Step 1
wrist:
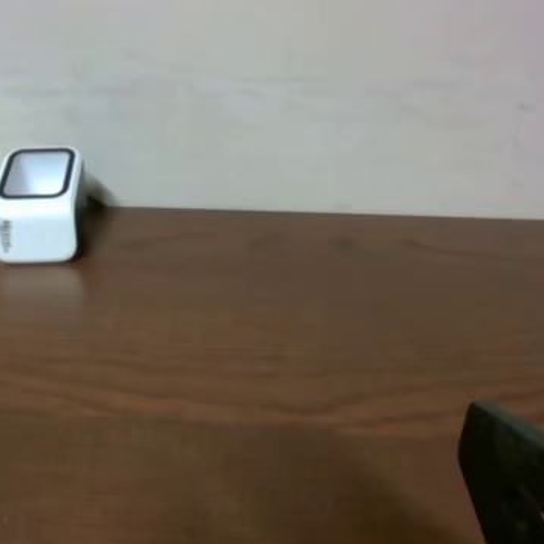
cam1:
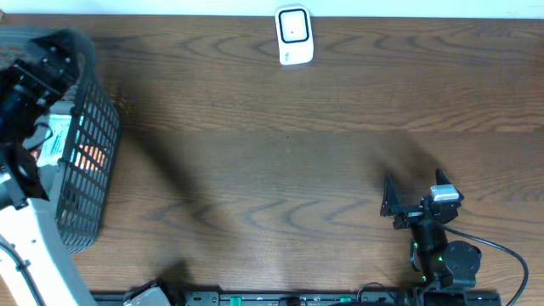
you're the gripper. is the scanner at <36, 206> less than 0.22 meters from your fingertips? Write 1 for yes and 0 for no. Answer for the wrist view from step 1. 0
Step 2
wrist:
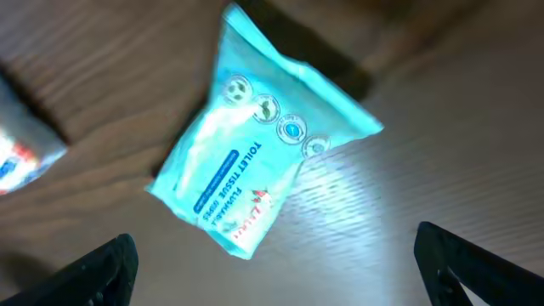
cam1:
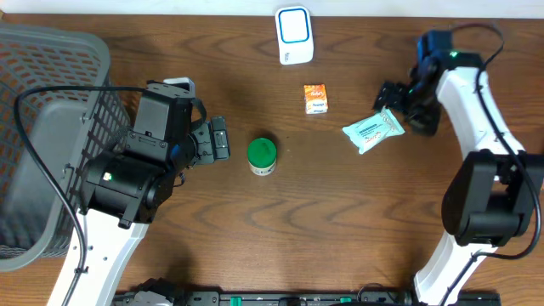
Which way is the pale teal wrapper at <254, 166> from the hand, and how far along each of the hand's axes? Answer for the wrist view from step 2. left 0.008 meters, up 0.004 meters, forward 0.057 meters
